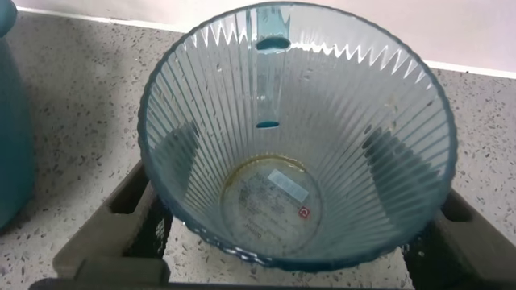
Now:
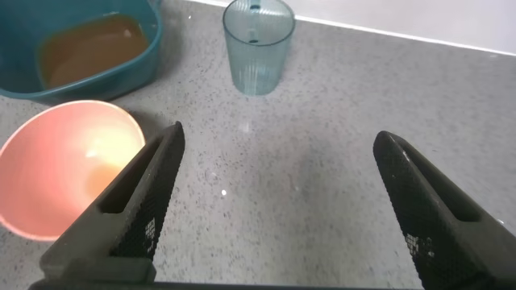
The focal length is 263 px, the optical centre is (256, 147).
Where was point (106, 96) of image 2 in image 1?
out of view
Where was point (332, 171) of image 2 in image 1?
out of view
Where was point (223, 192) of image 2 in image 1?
out of view
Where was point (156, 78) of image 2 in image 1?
[34, 211]
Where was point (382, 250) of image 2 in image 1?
out of view
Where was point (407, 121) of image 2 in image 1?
out of view
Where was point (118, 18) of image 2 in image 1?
out of view
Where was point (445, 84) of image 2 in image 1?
out of view
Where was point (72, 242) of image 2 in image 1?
on the gripper
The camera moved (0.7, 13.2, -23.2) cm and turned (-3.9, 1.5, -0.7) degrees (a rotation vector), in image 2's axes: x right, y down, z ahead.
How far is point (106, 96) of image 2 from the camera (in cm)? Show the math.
Same point in image 1: out of view, so can't triangulate
Depth: about 35.2 cm
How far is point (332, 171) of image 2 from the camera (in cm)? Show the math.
Same point in image 1: out of view, so can't triangulate
Depth: about 34.4 cm
